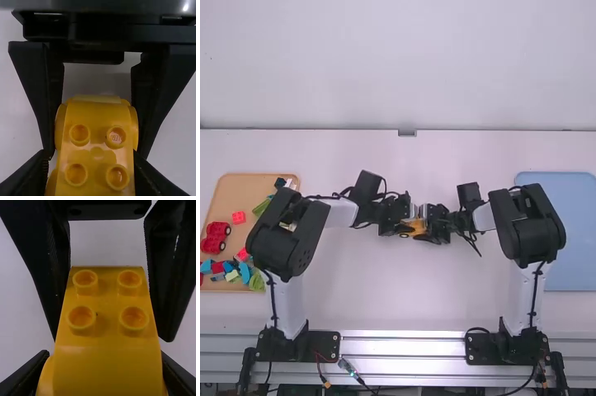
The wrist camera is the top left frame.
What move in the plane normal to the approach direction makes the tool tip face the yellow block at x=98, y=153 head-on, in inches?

0.2 in to the right and 0.8 in up

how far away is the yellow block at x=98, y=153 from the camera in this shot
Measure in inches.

2.8 in

